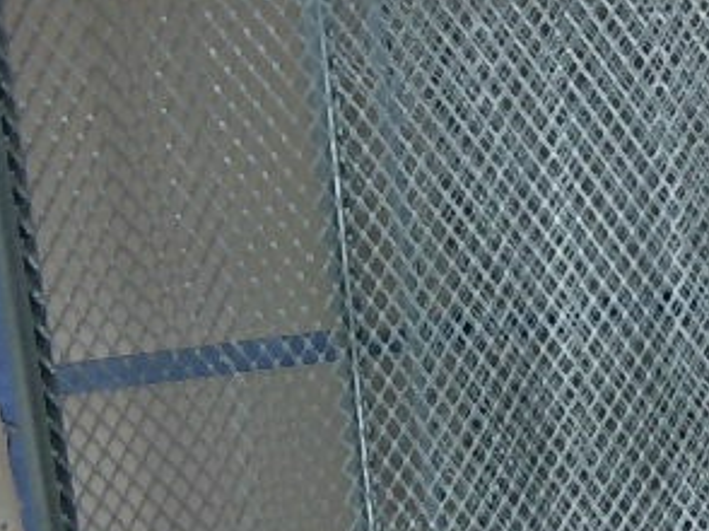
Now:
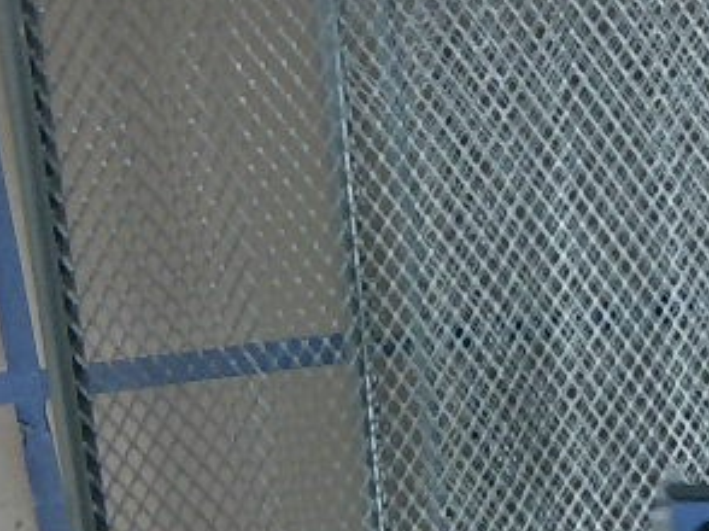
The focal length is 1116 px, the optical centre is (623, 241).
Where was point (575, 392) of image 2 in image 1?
[571, 395]
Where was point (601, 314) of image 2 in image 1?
[599, 314]
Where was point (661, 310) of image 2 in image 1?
[663, 308]
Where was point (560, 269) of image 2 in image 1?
[556, 266]
